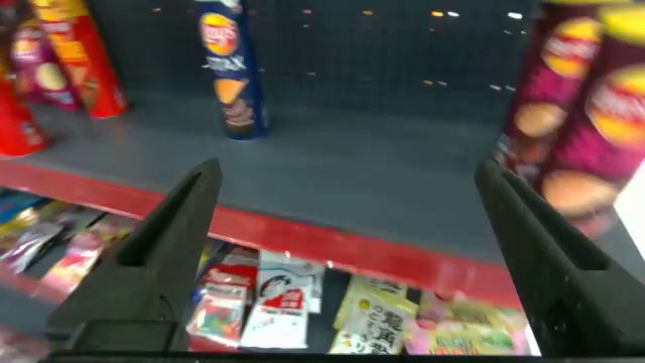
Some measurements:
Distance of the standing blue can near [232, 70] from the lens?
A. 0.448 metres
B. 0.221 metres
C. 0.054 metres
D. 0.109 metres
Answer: A
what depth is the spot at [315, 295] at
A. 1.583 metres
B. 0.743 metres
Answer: B
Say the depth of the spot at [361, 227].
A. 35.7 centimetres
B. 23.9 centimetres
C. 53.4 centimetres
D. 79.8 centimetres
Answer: A
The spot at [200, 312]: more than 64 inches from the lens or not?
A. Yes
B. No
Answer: B
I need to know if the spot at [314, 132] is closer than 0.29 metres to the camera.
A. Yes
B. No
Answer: B
